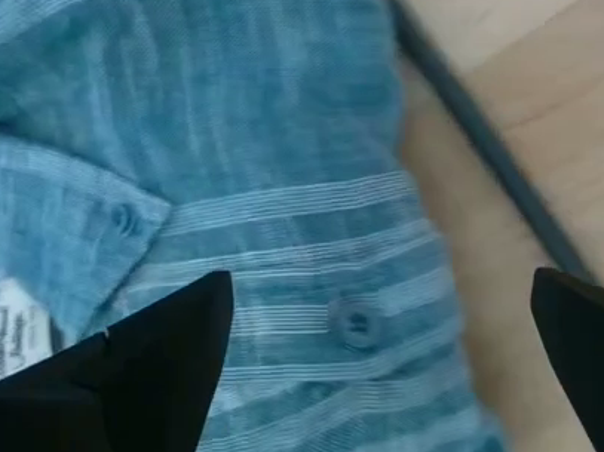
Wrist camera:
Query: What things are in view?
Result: Blue striped garment, buttons, white label, dark strip, wooden surface, black gripper fingers.
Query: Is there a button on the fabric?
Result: Yes, there is.
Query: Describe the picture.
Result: A blue striped garment with buttons lies on a light wooden surface beside a dark strip, with black gripper fingers at the lower edges.
Query: Euclidean distance, fingertips → the cloth seen at 376,377? Answer in a sentence.
Result: Distance from the claw tips to the cloth seen at 376,377 is estimated at 0.036 m.
